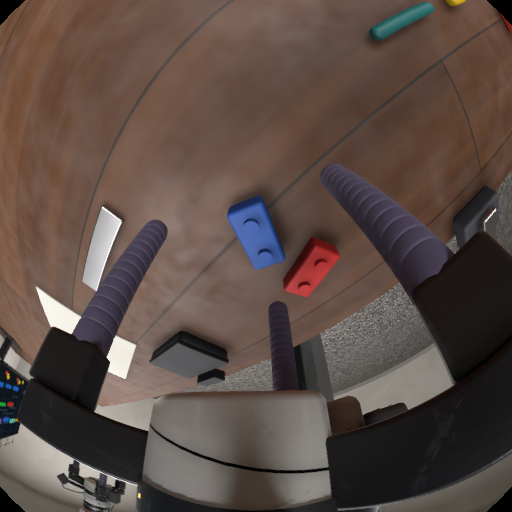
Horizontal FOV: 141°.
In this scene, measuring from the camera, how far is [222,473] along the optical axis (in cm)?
2.2

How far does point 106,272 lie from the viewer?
0.211 m

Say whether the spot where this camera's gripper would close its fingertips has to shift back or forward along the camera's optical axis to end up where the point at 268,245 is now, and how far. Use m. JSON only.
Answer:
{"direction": "forward", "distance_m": 0.029}

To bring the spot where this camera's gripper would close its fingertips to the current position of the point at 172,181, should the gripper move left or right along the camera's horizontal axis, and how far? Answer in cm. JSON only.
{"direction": "left", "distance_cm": 6.7}

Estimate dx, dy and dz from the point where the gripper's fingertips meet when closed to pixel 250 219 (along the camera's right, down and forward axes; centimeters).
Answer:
(-0.3, -1.8, 1.2)

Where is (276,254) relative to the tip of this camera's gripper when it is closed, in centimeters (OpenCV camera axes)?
(1.8, 0.8, 3.4)

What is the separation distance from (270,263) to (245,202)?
0.188ft

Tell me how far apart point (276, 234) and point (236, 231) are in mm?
32

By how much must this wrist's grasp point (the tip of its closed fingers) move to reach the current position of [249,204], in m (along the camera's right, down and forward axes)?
(-0.004, -0.029, 0.011)

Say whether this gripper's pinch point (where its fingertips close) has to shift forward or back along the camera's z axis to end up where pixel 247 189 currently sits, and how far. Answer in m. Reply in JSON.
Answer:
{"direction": "forward", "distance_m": 0.018}

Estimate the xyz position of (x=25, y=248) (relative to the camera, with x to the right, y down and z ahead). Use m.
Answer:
(-0.371, -0.012, 0.184)

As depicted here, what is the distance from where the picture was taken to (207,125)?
5.01 inches

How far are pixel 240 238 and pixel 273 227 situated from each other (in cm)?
2.8

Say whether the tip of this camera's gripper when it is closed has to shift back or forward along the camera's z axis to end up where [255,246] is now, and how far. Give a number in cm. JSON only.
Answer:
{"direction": "forward", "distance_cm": 2.9}

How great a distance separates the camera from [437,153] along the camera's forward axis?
127mm

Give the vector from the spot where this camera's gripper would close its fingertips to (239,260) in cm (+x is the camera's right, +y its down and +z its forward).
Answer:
(-1.5, 1.4, 6.1)

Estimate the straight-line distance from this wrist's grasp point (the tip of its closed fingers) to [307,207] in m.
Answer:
0.061

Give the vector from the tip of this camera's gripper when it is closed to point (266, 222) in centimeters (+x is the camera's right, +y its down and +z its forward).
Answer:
(0.9, -1.6, 1.6)

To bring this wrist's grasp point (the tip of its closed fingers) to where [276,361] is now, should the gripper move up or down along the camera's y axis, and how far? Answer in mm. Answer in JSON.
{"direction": "down", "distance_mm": 81}

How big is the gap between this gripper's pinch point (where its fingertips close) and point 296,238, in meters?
0.060
